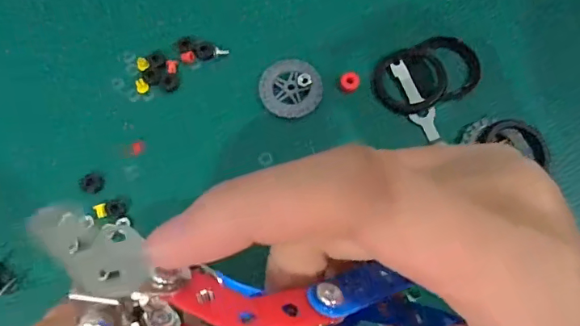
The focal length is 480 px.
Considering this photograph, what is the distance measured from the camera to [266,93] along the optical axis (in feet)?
0.841

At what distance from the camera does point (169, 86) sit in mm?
259

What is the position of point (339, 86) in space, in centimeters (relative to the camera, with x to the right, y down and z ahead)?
(2.7, -4.2, 26.0)

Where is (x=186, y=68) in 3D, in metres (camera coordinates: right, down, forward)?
(-0.057, -0.052, 0.264)

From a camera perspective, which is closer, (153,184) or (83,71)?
(153,184)

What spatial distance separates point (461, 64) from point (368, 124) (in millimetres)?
61

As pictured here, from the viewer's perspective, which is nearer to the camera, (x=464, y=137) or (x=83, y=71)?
(x=464, y=137)

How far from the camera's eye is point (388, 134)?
0.828 ft

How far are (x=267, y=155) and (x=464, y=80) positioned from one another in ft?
0.373

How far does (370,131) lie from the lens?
0.832 feet

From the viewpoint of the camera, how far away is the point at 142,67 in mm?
263

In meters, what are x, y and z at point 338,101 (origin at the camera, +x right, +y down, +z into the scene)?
(0.026, -0.033, 0.258)

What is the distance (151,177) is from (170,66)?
62 mm

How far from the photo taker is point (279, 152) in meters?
0.250

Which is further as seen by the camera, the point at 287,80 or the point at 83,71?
the point at 83,71

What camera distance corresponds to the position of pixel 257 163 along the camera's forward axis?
9.77 inches

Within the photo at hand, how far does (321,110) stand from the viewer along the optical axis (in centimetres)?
25.6

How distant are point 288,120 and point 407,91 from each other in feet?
0.217

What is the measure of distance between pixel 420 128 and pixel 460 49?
5.3cm

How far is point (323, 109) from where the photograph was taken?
256 millimetres
